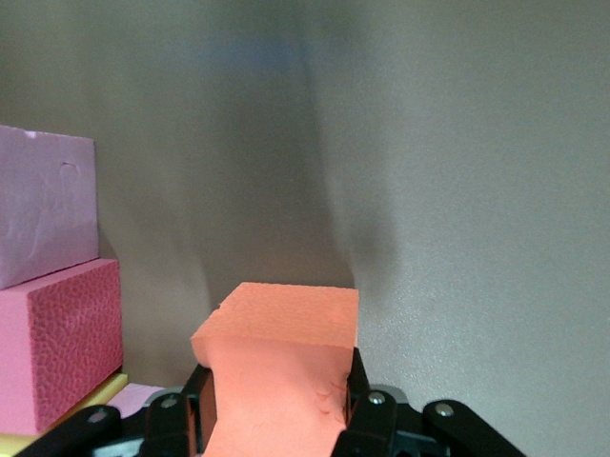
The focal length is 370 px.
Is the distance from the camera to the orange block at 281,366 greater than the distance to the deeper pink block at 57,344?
No.

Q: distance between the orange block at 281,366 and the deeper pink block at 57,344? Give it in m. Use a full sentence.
The distance from the orange block at 281,366 to the deeper pink block at 57,344 is 0.102 meters.

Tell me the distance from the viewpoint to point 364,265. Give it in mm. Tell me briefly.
Looking through the camera, point 364,265 is about 186 millimeters away.

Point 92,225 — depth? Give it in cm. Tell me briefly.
The z-distance from the camera to point 92,225 is 19.2 centimeters.

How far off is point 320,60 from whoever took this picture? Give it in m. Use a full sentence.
The estimated depth of point 320,60 from the camera is 0.175 meters.

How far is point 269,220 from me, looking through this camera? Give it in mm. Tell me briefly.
In camera coordinates, point 269,220 has a depth of 188 millimeters.

